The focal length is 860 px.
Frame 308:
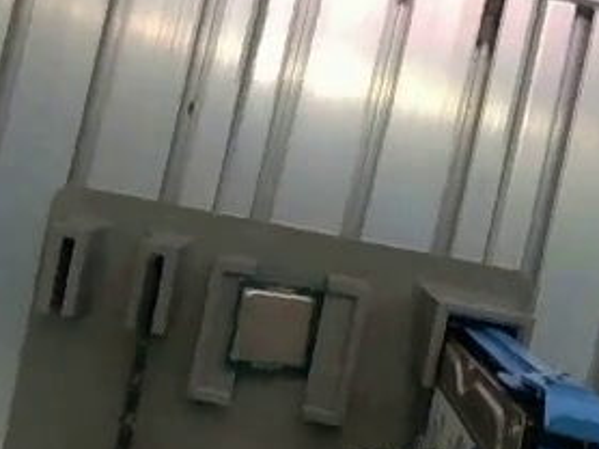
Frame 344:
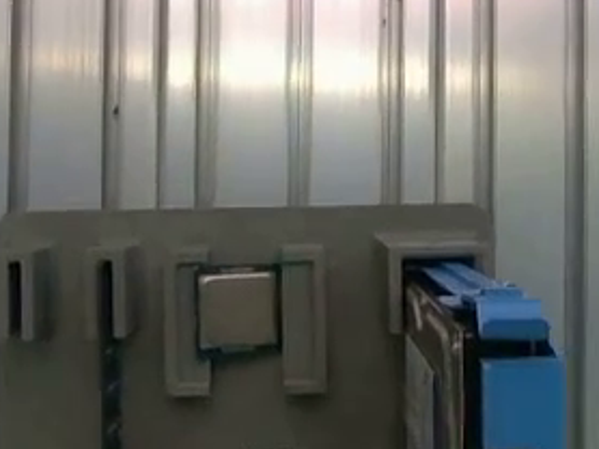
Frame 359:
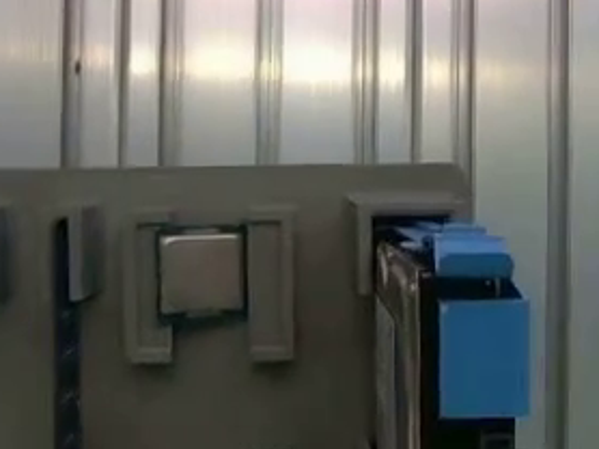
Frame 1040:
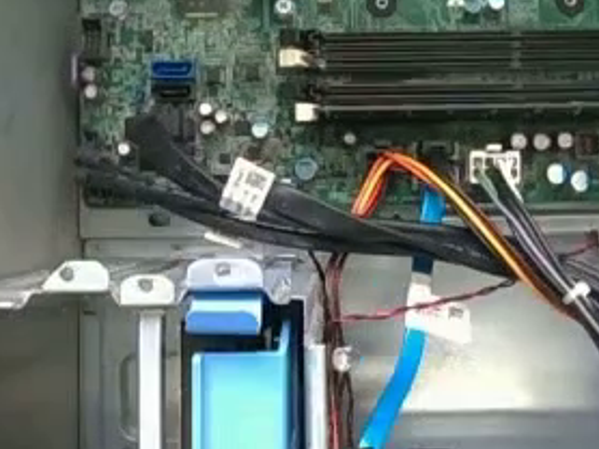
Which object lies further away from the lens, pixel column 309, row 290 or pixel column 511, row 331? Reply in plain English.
It would be pixel column 511, row 331.
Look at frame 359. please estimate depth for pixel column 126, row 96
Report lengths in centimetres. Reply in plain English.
Around 35.1 centimeters.
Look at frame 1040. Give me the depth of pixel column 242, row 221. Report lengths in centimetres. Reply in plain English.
About 27.9 centimeters from the camera.
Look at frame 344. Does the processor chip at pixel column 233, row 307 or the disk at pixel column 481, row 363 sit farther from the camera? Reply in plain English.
That would be the processor chip.
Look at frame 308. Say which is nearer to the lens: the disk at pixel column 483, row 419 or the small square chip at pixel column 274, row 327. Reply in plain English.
Closer: the disk
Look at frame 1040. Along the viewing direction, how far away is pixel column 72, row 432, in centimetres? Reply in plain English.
About 34.4 centimeters from the camera.
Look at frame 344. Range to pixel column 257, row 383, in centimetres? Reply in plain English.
That's 36.3 centimeters.
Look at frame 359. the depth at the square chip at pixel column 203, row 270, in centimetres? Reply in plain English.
Roughly 33.5 centimeters.
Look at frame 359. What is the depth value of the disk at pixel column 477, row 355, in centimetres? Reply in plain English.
It's roughly 19.1 centimeters from the lens.
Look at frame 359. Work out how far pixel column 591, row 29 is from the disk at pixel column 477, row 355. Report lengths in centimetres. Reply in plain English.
Straight line: 20.8 centimeters.
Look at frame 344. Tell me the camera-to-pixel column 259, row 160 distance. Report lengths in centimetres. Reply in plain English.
That's 36.9 centimeters.
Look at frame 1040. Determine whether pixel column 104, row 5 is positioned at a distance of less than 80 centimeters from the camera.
yes
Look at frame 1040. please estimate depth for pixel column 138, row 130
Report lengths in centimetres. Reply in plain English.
It's about 29.6 centimeters away.
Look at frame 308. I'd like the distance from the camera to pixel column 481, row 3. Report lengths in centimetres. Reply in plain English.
The depth is 36.7 centimeters.
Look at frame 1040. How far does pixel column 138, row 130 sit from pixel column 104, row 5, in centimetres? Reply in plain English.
Roughly 7.3 centimeters.
